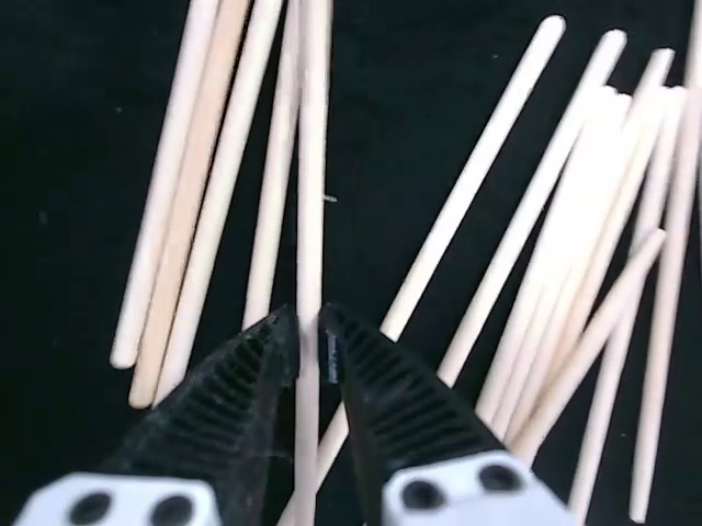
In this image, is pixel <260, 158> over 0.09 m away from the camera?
Yes

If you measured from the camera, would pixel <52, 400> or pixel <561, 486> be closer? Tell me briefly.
Pixel <52, 400> sits closer.

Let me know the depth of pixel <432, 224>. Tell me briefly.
The depth is 0.135 m.

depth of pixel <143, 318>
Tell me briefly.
0.126 m.

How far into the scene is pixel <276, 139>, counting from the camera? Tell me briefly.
Looks like 0.123 m.

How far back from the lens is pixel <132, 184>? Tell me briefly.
About 0.120 m.

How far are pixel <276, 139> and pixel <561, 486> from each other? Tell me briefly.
Best guess: 0.137 m.

